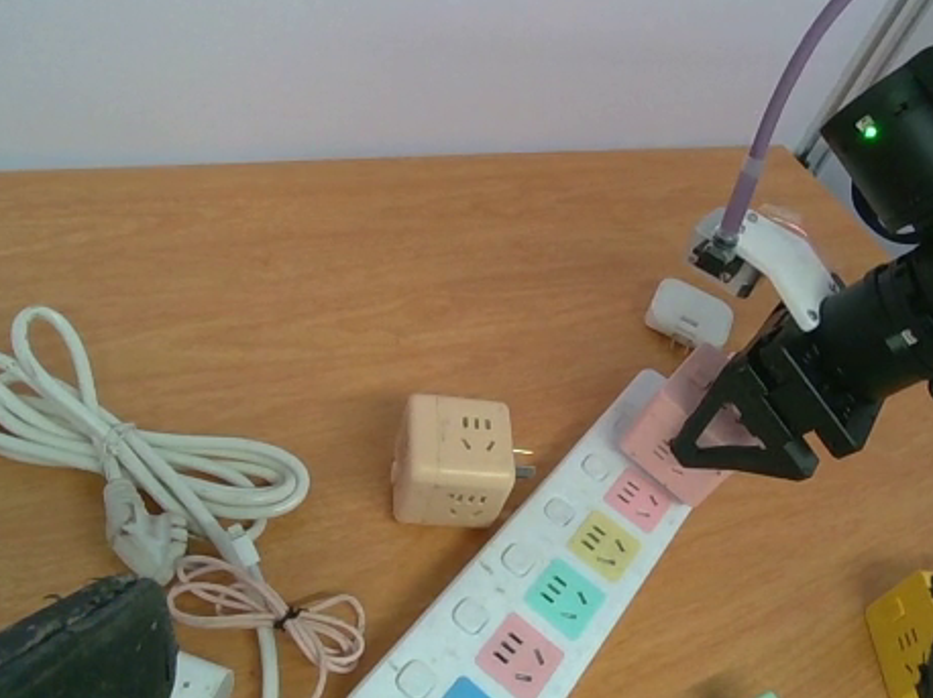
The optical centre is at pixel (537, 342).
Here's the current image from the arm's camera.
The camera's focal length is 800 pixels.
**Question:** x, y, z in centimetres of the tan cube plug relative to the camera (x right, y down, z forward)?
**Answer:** (-4.3, 6.6, 41.5)

